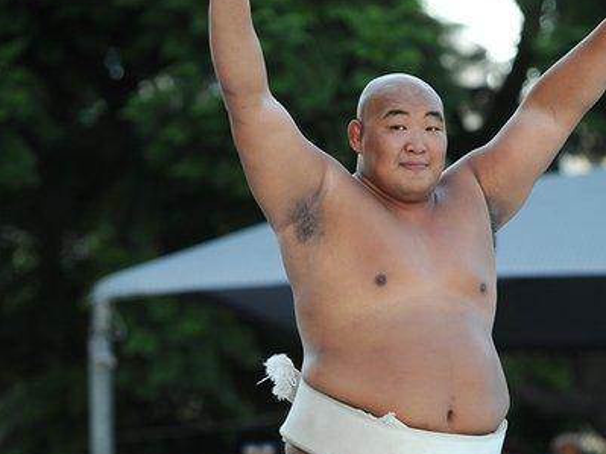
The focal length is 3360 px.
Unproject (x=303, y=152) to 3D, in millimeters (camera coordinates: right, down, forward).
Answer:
(0, -159, 7180)

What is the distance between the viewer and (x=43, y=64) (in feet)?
64.6

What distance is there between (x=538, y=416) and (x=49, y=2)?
504 cm

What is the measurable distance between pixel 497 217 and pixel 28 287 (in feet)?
42.7

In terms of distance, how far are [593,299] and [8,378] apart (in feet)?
15.7

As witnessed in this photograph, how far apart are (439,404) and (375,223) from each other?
1.41ft

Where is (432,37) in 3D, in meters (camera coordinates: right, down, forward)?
(0.67, -0.98, 17.34)

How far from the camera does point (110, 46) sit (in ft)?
65.0

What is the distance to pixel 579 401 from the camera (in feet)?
68.1

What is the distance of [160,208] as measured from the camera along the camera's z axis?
18870mm

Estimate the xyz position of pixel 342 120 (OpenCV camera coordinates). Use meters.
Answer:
(0.20, -0.55, 17.24)

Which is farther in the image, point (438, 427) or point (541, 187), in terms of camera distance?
point (541, 187)

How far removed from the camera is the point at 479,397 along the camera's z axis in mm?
7303

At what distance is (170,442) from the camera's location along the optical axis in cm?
1993

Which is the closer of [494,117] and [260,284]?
[260,284]

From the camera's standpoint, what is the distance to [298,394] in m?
7.43

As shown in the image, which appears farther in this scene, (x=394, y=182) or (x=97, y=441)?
(x=97, y=441)

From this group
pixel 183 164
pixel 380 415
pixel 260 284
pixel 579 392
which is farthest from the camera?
pixel 579 392

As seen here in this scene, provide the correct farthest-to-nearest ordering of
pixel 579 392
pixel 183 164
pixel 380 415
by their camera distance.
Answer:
pixel 579 392 → pixel 183 164 → pixel 380 415

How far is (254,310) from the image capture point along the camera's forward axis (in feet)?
53.5

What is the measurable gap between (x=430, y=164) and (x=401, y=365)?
0.55 meters

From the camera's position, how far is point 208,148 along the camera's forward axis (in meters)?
17.7

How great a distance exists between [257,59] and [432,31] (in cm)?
1069
